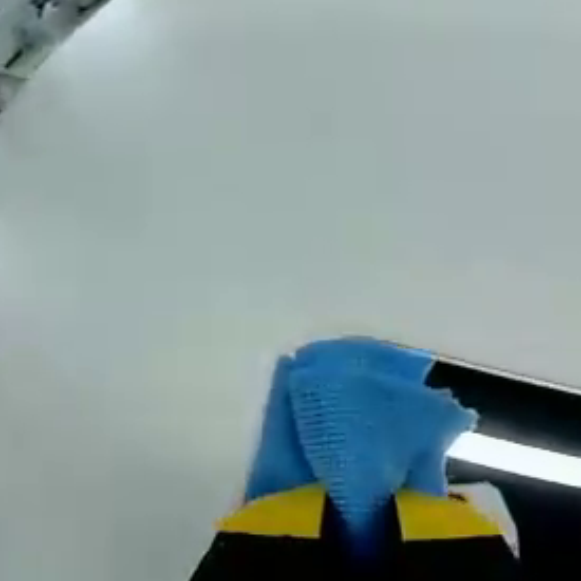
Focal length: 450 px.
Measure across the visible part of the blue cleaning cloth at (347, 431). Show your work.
Real span ≈ 5.0 cm
Opposite edges: (269, 399), (443, 471)
Span in the image = √((443 - 269)² + (471 - 399)²) = 188 px
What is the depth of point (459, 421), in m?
0.117
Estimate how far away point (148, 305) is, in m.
0.188
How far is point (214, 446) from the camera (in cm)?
15.0
